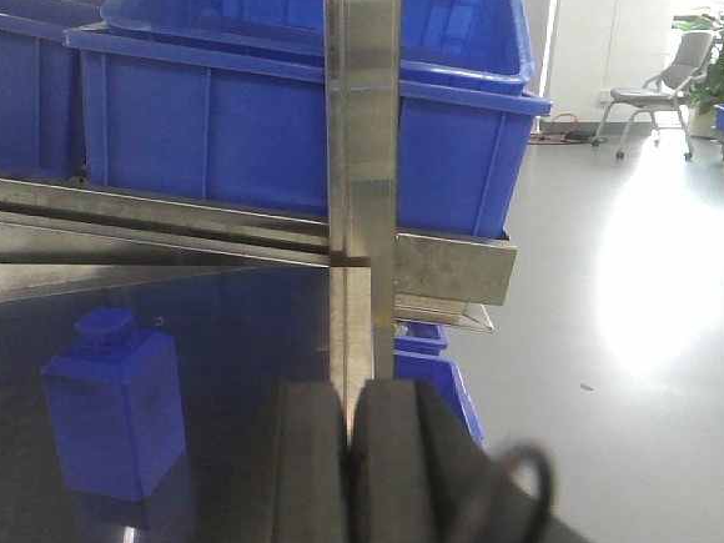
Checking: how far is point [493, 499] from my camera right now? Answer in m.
0.081 meters
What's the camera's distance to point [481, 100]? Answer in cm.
58.0 centimeters
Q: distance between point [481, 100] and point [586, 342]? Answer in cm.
146.4 centimeters
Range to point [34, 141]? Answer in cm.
66.3 centimeters
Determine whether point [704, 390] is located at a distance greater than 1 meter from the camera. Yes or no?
yes
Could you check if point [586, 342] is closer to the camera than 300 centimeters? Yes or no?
yes
